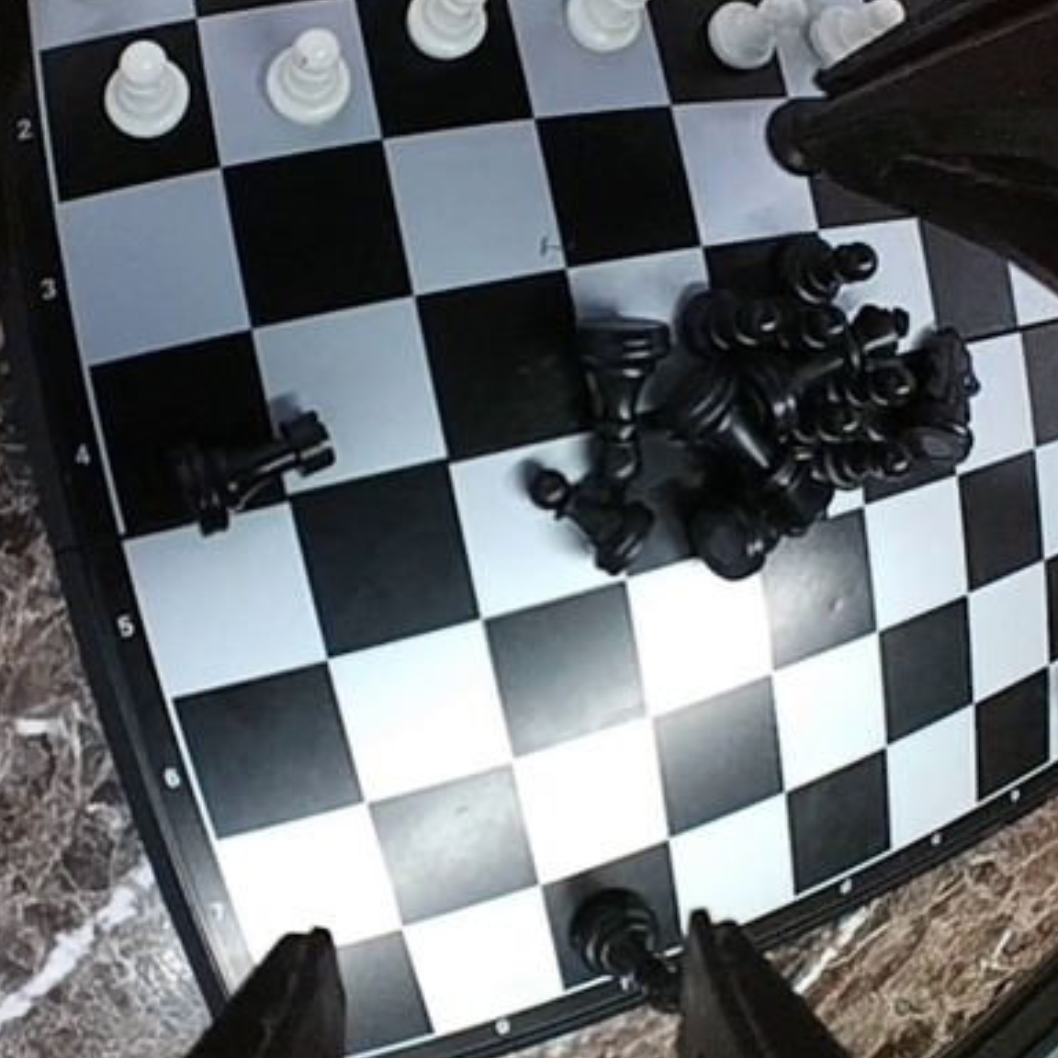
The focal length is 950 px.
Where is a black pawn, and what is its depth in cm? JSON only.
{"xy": [613, 527], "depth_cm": 18.0}
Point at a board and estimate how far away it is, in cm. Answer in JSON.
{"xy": [398, 725], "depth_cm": 18.4}
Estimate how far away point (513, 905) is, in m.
0.19
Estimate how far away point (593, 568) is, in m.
0.19
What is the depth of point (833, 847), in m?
0.22
